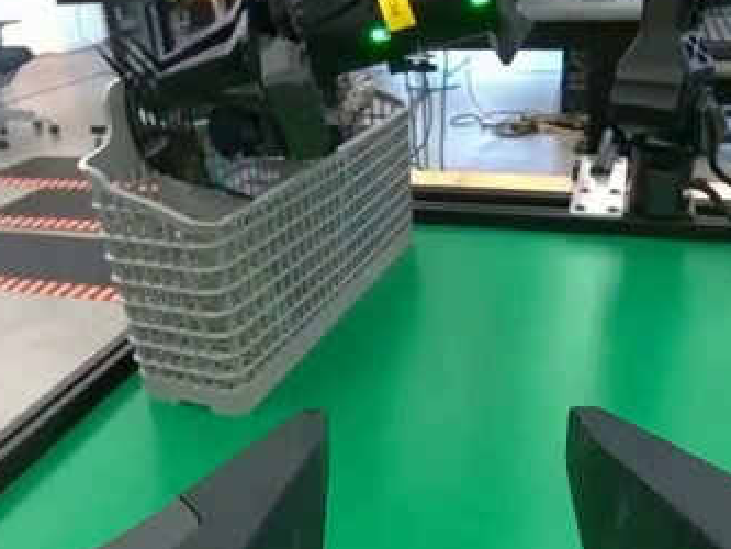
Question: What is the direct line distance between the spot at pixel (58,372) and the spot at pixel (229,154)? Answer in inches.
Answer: Roughly 71.5 inches.

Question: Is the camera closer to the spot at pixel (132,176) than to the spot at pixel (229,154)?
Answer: Yes.

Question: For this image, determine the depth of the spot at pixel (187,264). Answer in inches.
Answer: Roughly 16.5 inches.

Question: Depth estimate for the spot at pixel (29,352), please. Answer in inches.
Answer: Roughly 87.5 inches.

